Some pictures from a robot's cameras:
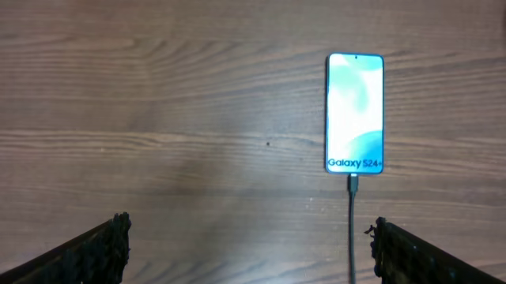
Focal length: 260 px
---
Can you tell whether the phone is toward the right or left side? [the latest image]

right

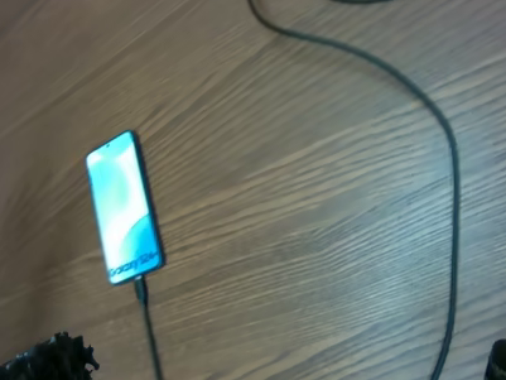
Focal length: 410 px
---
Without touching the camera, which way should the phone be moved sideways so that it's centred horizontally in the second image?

right

